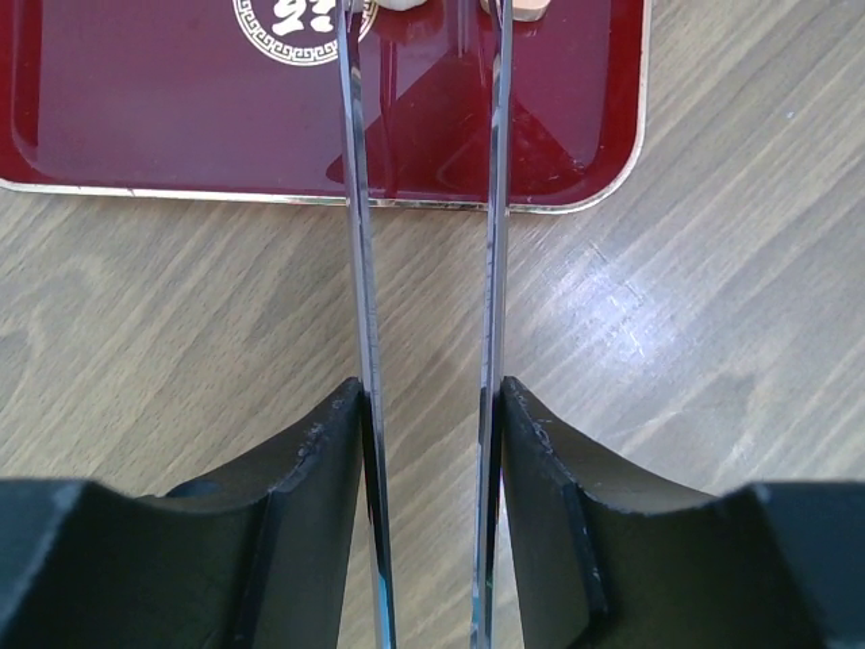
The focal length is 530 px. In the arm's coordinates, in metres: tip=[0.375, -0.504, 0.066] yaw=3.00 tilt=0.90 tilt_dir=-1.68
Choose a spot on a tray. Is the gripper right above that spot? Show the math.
Tray: at (154, 98)
Spot straight below the gripper: (436, 379)
Offset right in the picture ≈ -0.105 m
Offset up in the picture ≈ 0.105 m
Picture right, in the arm's axes = (cos(yaw), sin(yaw)) = (cos(3.00), sin(3.00)) = (-0.990, 0.141)
Picture up, in the arm's axes = (-sin(yaw), cos(yaw)) = (-0.141, -0.990)
Move = offset right * picture right + offset up * picture up = -0.105 * (-0.990, 0.141) + 0.105 * (-0.141, -0.990) = (0.089, -0.119) m
Target = tip + move = (0.375, -0.504) + (0.089, -0.119) = (0.464, -0.623) m
Length of the move = sqrt(0.089^2 + (-0.119)^2) = 0.149 m
Lined up (within 0.02 m)? 0.149 >= 0.02, so no
